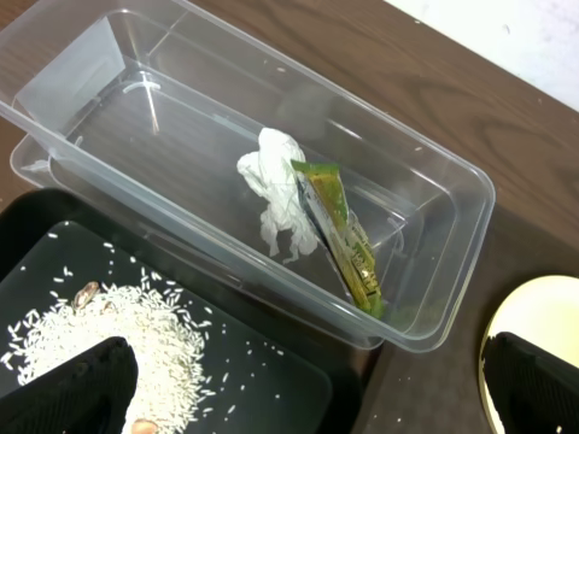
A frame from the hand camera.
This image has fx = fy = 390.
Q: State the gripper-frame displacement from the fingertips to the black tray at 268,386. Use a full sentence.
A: The hand-frame displacement from the fingertips to the black tray at 268,386 is 0.028 m left, 0.167 m down and 0.134 m forward.
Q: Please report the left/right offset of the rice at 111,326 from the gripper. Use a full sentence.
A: The arm's lateral step to align the jaws with the rice at 111,326 is 0.141 m left.
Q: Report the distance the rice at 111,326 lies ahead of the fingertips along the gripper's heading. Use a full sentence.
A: The forward distance from the fingertips along the gripper's axis to the rice at 111,326 is 0.147 m.
